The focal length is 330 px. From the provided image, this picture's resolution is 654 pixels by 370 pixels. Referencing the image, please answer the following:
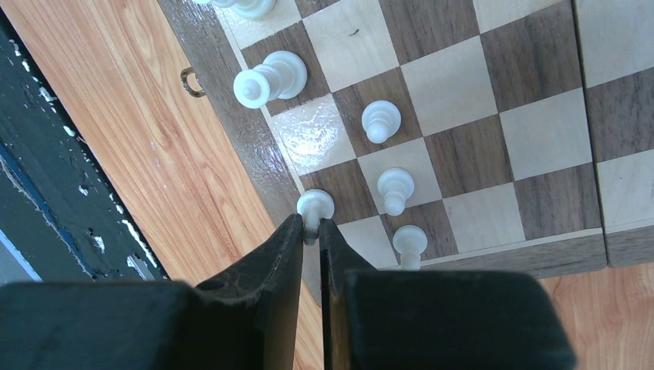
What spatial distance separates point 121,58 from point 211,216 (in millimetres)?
103

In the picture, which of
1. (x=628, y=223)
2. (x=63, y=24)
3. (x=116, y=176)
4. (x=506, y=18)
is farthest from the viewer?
(x=116, y=176)

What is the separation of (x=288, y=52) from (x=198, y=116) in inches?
3.12

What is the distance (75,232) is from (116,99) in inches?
4.80

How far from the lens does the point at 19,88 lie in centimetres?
20.2

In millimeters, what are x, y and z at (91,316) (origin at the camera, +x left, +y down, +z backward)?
(22, 13, -31)

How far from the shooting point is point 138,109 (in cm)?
19.1

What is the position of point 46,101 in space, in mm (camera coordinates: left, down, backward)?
(171, -50, -202)

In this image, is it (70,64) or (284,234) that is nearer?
(284,234)

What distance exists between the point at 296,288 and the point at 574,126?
12.3cm

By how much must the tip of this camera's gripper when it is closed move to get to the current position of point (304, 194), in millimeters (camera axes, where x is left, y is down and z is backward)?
(4, -12, -13)

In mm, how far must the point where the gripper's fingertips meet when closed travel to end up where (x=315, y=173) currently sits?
24

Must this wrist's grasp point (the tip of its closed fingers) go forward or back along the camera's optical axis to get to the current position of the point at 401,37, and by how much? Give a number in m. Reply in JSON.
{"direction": "back", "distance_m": 0.025}

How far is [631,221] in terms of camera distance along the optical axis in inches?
5.33

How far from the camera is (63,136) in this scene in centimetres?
21.1

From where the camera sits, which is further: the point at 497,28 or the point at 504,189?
the point at 504,189

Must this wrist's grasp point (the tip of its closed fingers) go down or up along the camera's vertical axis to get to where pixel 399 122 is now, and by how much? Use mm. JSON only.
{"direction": "up", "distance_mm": 42}

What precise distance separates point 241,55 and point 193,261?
0.156 metres

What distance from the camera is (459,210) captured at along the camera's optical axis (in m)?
0.149

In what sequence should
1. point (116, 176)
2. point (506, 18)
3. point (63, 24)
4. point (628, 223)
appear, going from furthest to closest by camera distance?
point (116, 176) → point (63, 24) → point (628, 223) → point (506, 18)

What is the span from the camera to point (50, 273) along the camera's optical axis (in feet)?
0.877

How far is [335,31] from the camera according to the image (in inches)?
5.06

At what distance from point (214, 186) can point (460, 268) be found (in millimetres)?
146

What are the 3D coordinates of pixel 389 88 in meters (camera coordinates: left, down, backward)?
(-0.026, -0.038, -0.133)

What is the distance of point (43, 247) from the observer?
25.5cm

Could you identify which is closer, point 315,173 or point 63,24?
point 315,173

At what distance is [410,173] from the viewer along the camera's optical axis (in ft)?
0.482
